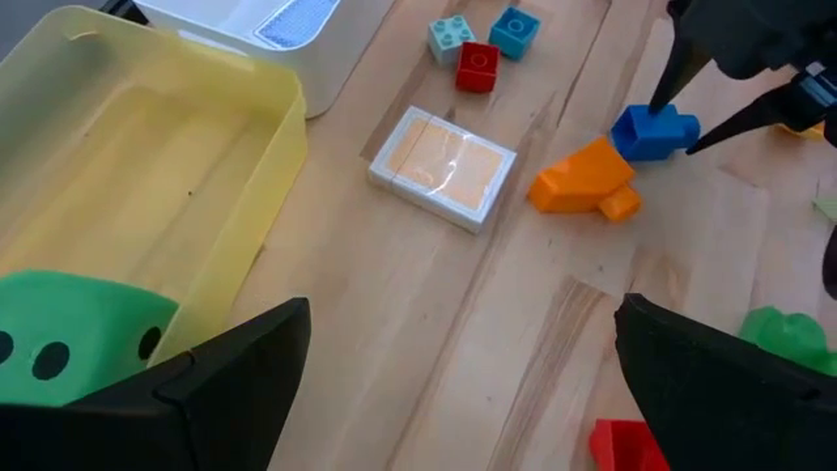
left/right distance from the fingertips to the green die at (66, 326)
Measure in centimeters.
17.6 centimeters to the left to line up with the green die at (66, 326).
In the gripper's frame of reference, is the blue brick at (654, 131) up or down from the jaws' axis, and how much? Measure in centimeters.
For the arm to point straight at the blue brick at (654, 131), its up/down shift in the gripper's own frame is 2.5 centimeters up.
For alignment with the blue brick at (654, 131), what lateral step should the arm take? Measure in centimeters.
16.2 centimeters to the right, approximately.
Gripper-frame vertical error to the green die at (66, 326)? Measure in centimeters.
The up/down move of the end effector in its own frame that lines it up with the green die at (66, 326) is 4.9 centimeters down.
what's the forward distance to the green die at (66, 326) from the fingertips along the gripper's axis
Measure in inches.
It's 2.8 inches.
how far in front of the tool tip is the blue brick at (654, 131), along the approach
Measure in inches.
8.9 inches or so.
